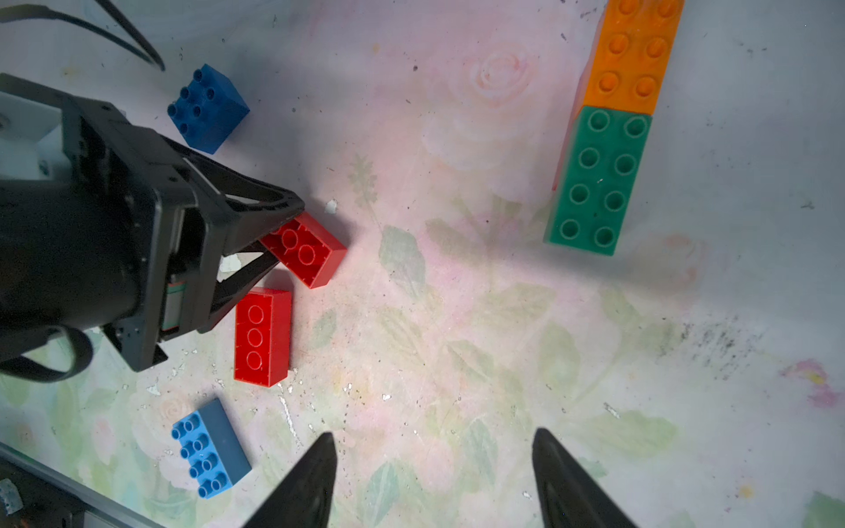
> If I nudge the green brick at (608,134) away from the red lego brick at (262,310), which way does it travel in the photo, right or left?
Right.
> To centre the blue brick at (209,108), which direction would be counterproductive to pan, right or left?
Right.
> Seen by the camera, which item is not farther left, the orange brick at (638,26) or the red lego brick at (262,310)?
The orange brick.
> Listing the green brick at (608,134) and the blue brick at (209,108) by position from left to right, someone accidentally reversed the order. Which ended up last, the blue brick at (209,108) or the green brick at (608,134)?
The blue brick.
> Because of the orange brick at (638,26), which side of the frame is the safe lane, right or left?
Left.
